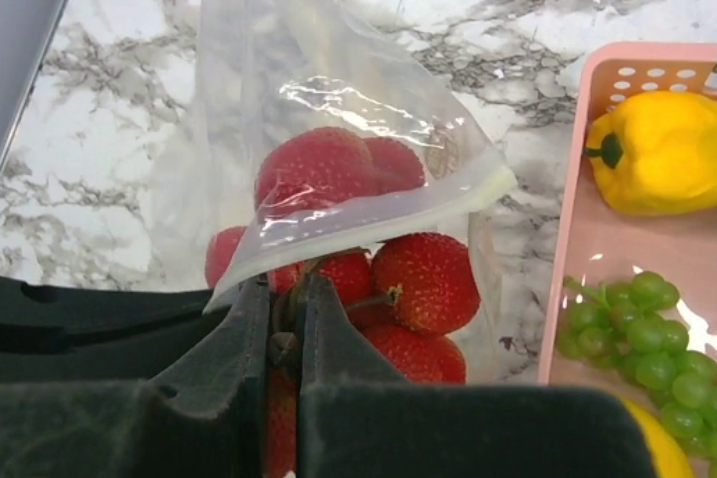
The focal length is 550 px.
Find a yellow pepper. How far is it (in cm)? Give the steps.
Position in the image: (677, 146)
Opposite edges: (671, 91), (671, 214)
Span in pixels = 214 − 91 = 123 px
Actual span ≈ 7.0 cm
Distance = focal length × actual span / span in pixels = 550 × 7.0 / 123 = 31.3 cm
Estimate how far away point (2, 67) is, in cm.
59.4
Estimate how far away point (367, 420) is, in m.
0.032
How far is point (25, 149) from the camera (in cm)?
55.7
